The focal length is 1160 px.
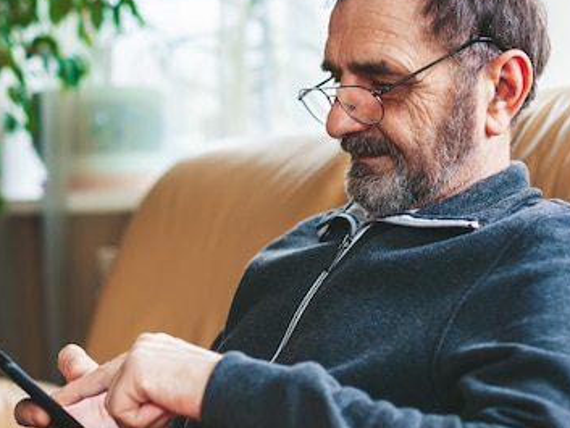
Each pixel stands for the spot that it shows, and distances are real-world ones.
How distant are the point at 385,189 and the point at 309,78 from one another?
3.55 feet

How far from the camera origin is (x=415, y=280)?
1.10m

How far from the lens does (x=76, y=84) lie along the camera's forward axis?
249 centimetres

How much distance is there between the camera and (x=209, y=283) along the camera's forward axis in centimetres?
173

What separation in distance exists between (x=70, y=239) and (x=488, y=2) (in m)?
1.79

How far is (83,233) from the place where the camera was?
2.83 metres

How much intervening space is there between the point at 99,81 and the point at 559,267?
193 cm

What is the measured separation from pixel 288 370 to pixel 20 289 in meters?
2.29

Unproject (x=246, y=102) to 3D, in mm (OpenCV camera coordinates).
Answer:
(-81, -234, 2423)

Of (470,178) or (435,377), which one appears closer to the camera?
(435,377)

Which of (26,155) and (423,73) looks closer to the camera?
(423,73)

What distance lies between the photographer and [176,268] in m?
1.82

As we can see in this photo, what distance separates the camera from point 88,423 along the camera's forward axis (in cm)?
120

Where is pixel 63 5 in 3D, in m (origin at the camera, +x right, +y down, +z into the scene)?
(-0.46, -0.44, 2.40)

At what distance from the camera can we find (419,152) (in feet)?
3.93

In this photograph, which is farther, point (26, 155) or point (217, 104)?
point (26, 155)

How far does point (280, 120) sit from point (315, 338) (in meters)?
1.25

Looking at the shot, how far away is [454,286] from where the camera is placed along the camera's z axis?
41.9 inches

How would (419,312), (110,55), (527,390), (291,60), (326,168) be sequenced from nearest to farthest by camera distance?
(527,390) → (419,312) → (326,168) → (291,60) → (110,55)

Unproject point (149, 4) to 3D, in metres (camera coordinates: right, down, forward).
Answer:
(-0.31, -0.48, 2.61)

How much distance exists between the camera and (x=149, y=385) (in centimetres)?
97

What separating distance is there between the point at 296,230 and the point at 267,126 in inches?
38.4

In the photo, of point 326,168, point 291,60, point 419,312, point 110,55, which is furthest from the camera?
point 110,55
